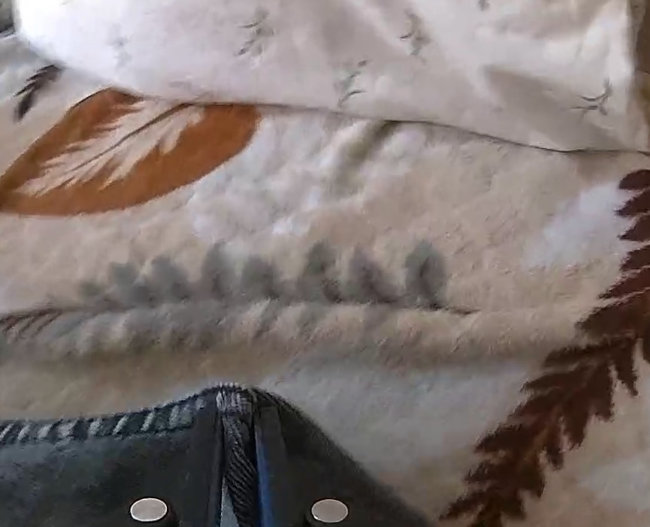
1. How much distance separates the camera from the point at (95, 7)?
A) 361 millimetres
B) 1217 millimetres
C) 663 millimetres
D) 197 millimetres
D
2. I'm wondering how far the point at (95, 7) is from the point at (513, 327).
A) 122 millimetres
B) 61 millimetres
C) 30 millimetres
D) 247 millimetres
D
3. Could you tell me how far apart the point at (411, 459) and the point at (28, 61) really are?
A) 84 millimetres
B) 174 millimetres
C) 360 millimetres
C
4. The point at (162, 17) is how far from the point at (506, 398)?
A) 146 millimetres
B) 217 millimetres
B
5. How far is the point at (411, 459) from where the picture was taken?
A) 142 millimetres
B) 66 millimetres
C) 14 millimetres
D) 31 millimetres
A
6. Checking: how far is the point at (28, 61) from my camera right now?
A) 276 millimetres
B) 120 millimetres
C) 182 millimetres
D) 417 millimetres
A
